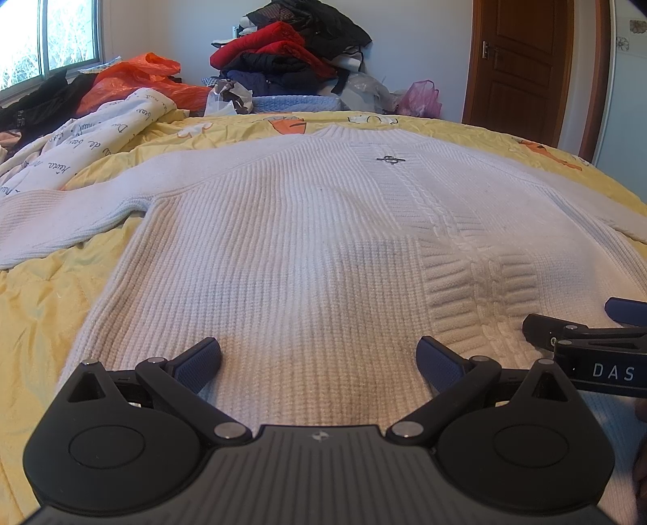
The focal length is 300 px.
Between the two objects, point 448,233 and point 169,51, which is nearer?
point 448,233

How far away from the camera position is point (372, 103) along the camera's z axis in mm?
1560

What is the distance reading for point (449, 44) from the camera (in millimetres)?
1552

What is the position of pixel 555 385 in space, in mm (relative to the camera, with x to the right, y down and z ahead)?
(69, 34, 63)

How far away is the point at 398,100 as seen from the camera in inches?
67.04

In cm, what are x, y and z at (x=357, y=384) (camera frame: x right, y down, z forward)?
(1.7, 5.0, 12.4)

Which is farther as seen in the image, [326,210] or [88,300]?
[326,210]

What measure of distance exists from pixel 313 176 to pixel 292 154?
6.6 cm

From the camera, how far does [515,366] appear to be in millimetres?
127

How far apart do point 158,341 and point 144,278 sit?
0.176 ft

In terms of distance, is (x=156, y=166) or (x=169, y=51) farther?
(x=169, y=51)

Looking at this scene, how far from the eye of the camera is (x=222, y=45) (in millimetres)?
1471

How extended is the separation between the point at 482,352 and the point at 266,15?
1.91 m

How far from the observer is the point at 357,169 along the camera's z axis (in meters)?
0.32

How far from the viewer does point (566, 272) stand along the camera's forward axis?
17.9cm

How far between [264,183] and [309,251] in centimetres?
11.8

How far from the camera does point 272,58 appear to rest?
1213 millimetres

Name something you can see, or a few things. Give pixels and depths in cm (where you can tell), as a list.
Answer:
- yellow bed sheet (36, 307)
- white printed quilt (89, 137): 34.1 cm
- brown door (521, 64): 145.6 cm
- orange plastic bag (133, 80): 61.9 cm
- white knit sweater (307, 242): 20.1 cm
